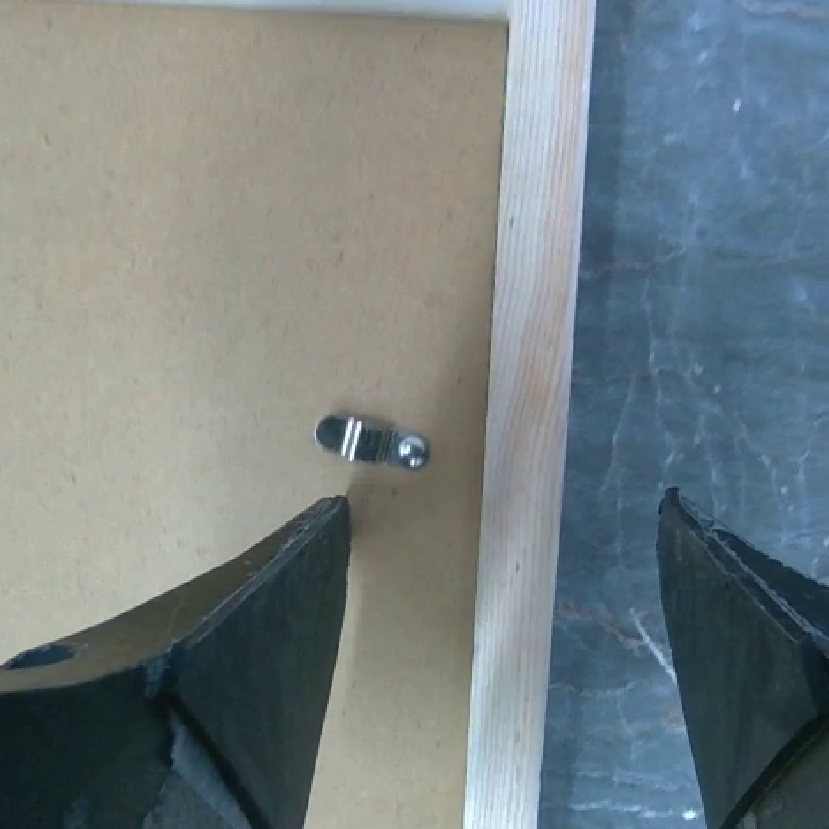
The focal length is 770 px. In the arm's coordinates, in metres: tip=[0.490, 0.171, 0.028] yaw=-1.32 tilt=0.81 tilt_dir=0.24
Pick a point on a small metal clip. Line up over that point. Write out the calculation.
Small metal clip: pixel (372, 442)
Where the gripper would land: (502, 507)
Gap right in the picture ~ -0.027 m
Gap up in the picture ~ 0.012 m
Picture right, in the arm's axes = (cos(yaw), sin(yaw)) = (cos(-1.32), sin(-1.32)) = (0.248, -0.969)
Picture up, in the arm's axes = (-sin(yaw), cos(yaw)) = (0.969, 0.248)
Move = gap right * picture right + gap up * picture up = -0.027 * (0.248, -0.969) + 0.012 * (0.969, 0.248) = (0.005, 0.029) m
Target = tip + move = (0.490, 0.171) + (0.005, 0.029) = (0.495, 0.200) m
Length of the move = sqrt(0.005**2 + 0.029**2) = 0.029 m
Lined up already (within 0.02 m)? 0.029 >= 0.02, so no
